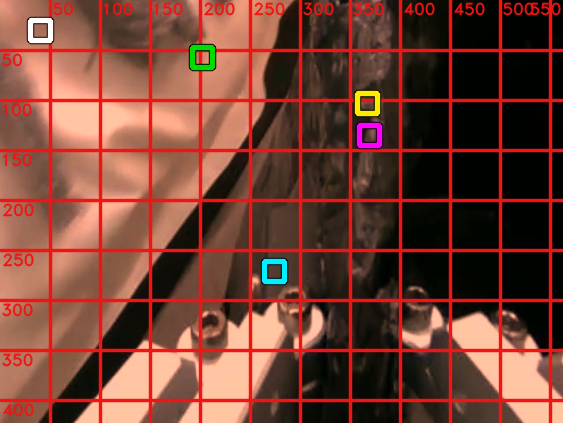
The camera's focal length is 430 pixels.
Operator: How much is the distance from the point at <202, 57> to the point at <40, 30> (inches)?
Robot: 3.5 inches.
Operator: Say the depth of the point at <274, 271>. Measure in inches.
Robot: 4.2 inches.
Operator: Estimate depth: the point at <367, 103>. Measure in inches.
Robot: 3.9 inches.
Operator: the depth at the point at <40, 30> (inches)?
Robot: 6.2 inches.
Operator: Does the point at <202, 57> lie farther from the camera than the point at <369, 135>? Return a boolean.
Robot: True
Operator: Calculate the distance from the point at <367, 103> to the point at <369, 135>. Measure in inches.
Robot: 0.2 inches.
